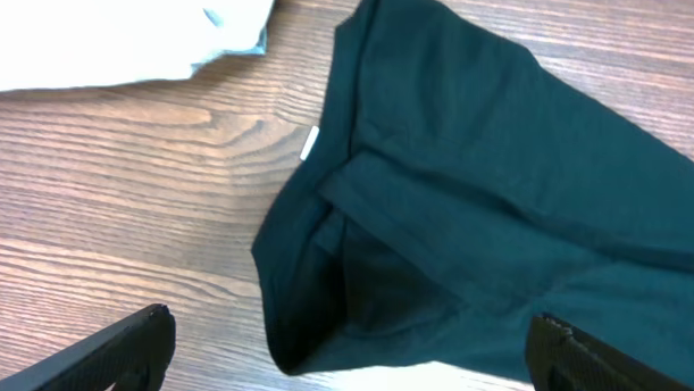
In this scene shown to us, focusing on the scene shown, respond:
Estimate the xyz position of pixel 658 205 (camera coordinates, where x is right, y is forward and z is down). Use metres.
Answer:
(0.229, 0.265, 0.007)

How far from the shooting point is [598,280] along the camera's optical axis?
268 mm

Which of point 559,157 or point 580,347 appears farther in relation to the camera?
point 559,157

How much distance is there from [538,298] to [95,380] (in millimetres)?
280

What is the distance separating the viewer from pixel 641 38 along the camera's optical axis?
270 millimetres

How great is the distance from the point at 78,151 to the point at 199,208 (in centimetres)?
10.4

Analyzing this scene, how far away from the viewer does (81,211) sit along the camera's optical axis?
11.27 inches

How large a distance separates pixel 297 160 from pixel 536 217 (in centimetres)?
18.3

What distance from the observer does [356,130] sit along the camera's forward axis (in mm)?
274

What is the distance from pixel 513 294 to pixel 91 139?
0.342 m

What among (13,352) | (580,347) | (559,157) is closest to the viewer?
(580,347)

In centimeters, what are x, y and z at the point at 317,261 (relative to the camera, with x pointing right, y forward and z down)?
(-2.2, 28.0, 5.0)

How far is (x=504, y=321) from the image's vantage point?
26.9 centimetres

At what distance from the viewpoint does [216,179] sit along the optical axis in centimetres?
28.2

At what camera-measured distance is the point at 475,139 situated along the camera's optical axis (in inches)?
10.56

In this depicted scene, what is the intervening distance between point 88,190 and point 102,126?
0.051m

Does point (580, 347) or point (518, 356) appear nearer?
point (580, 347)

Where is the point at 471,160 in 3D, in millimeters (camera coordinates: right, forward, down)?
(92, 269, -25)

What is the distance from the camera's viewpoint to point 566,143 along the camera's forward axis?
267 mm

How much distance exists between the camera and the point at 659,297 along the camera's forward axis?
0.268m

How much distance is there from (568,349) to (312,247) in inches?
8.51

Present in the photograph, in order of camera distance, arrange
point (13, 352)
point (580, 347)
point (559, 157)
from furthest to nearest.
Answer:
point (13, 352)
point (559, 157)
point (580, 347)
